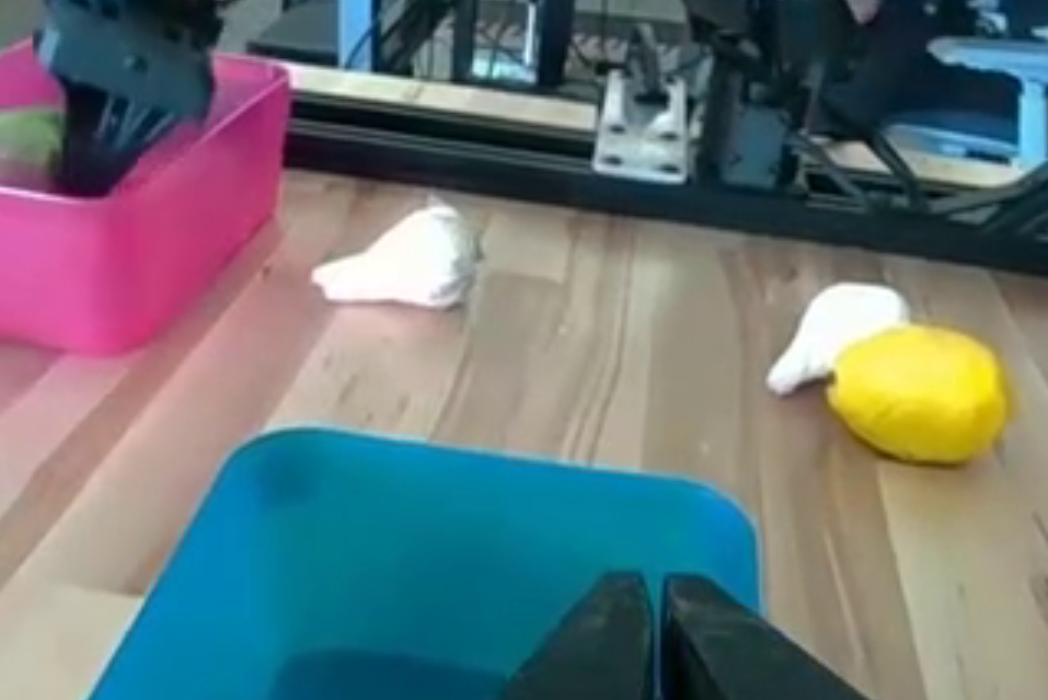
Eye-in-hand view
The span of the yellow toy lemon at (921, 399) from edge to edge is 0.063 meters.
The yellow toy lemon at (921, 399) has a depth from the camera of 0.386 meters.
